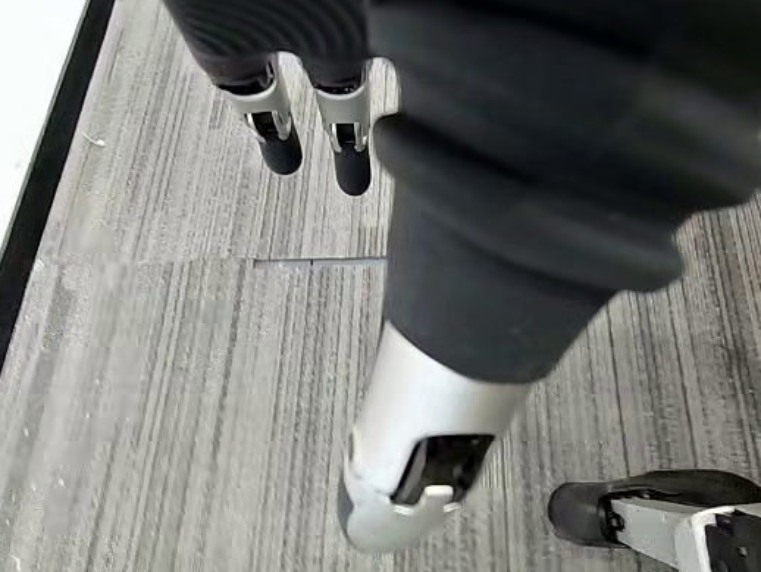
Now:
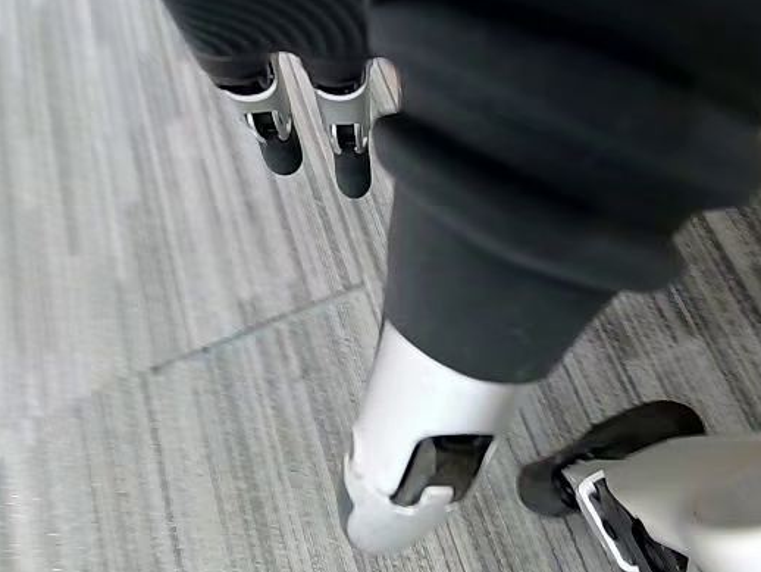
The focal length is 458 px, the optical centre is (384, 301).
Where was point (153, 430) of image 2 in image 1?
[234, 319]
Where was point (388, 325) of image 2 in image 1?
on the gripper
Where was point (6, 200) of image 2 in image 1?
[167, 57]
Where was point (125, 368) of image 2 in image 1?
[227, 251]
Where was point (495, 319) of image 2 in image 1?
on the gripper
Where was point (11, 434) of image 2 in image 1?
[93, 272]
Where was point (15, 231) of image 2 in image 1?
[166, 87]
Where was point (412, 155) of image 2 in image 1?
on the gripper
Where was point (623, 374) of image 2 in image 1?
[757, 447]
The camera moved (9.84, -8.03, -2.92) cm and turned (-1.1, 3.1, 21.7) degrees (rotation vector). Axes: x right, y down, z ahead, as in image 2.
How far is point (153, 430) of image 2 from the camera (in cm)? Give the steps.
Same point in image 1: (234, 319)
Lens distortion: small
Without the rotation = (234, 319) rotated by (1.1, -3.1, -21.7) degrees = (223, 370)
Parallax in x = 223 − 153 = 70 px
Pixels from centre = 223 − 384 = -161 px
Depth = (focal length × move right − pixels from centre × move ahead) ÷ parallax = (458 × 9.84 − (-161) × (-2.92)) ÷ 70 = (4506.72 − 470.12) ÷ 70 = 4036.6 ÷ 70 = 57.7 cm
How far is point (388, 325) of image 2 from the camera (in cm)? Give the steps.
Same point in image 1: it moves with the camera, so can't triangulate
Depth by eye ≈ 9.8 cm
